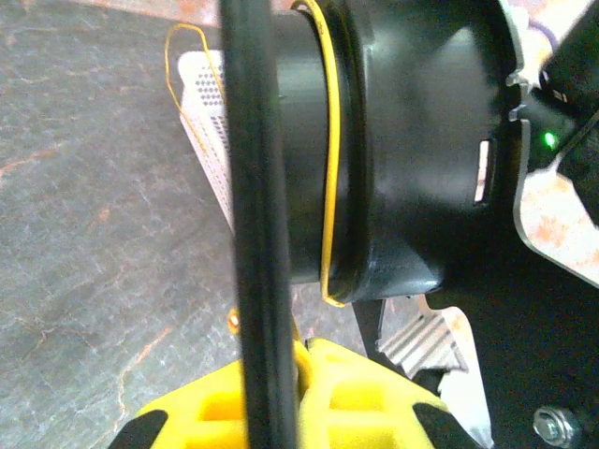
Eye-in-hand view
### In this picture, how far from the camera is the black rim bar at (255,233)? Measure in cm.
About 4.1 centimetres.

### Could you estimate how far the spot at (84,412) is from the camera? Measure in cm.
About 38.4 centimetres.

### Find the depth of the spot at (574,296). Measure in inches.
About 3.2 inches.

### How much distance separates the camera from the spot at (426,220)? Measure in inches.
About 3.8 inches.

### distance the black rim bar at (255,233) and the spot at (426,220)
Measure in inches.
About 2.7 inches.

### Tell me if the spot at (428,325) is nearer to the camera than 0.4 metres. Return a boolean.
False

